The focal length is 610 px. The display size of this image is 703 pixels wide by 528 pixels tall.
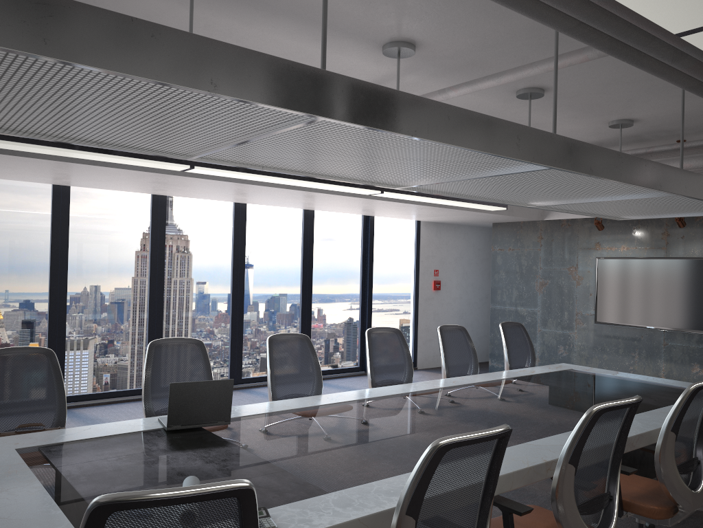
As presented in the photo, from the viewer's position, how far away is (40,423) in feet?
11.4

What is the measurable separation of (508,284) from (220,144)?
25.2 ft

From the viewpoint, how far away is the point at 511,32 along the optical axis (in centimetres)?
421

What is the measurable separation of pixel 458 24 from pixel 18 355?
3485mm

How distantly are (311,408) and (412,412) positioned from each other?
0.67 meters

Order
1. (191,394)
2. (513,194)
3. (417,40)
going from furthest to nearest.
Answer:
(513,194) → (417,40) → (191,394)

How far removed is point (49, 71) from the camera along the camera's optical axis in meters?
2.02

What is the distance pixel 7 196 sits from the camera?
6.68m

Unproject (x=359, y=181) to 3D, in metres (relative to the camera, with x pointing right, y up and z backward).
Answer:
(0.06, 0.58, -4.30)

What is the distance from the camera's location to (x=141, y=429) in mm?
3445

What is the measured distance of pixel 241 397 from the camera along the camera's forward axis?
7.84 meters

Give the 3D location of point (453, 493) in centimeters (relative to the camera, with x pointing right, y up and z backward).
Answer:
(37, -83, -219)

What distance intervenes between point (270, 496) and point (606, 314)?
23.8ft

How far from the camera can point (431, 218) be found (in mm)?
9888

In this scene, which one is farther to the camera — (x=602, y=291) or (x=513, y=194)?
(x=602, y=291)

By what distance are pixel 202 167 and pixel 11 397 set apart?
2.20 metres

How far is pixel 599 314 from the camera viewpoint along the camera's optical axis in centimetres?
866

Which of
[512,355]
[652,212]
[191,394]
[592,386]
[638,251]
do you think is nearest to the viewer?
[191,394]

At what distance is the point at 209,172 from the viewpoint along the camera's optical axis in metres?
4.99

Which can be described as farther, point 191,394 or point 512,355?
point 512,355

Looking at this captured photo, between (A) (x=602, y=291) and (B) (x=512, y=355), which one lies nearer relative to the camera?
(B) (x=512, y=355)

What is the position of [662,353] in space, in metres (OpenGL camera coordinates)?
(4.13, -1.19, -8.08)

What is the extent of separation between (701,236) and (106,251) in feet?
24.3
